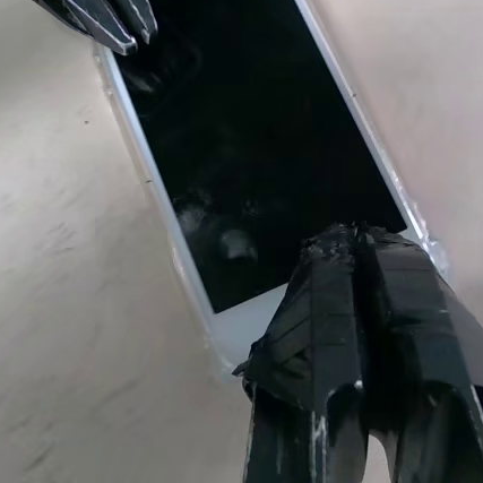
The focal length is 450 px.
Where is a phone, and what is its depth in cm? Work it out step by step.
Location: (258, 149)
Edges: (142, 176), (342, 73)
Size in pixels = √((342 - 142)² + (176 - 73)²) = 225 px
Real size ≈ 5.5 cm
Depth = focal length · real size / size in pixels = 450 · 5.5 / 225 = 11.0 cm
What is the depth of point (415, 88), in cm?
11.2
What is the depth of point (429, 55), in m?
0.114
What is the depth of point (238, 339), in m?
0.096
